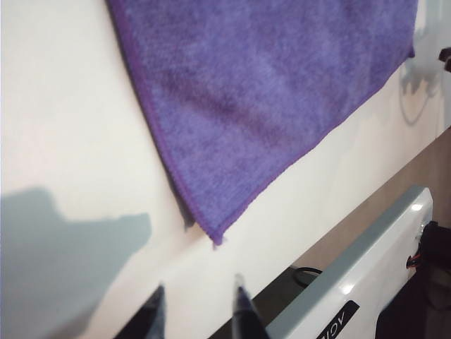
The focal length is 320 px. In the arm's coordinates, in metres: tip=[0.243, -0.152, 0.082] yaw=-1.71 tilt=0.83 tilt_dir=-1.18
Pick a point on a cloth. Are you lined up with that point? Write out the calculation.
Cloth: pixel (243, 82)
Where the gripper would land, going straight down: (119, 247)
Error right in the picture ≈ 0.057 m
Error up in the picture ≈ 0.073 m
Picture right, in the arm's axes = (cos(yaw), sin(yaw)) = (cos(-1.71), sin(-1.71)) = (-0.139, -0.990)
Picture up, in the arm's axes = (-sin(yaw), cos(yaw)) = (0.990, -0.139)
Move = error right × picture right + error up × picture up = 0.057 × (-0.139, -0.990) + 0.073 × (0.990, -0.139) = (0.064, -0.067) m
Target = tip + move = (0.243, -0.152) + (0.064, -0.067) = (0.307, -0.219) m
Distance to move = √(0.064² + (-0.067)²) = 0.093 m
Lined up (within 0.02 m)? 0.093 ≥ 0.02, so no
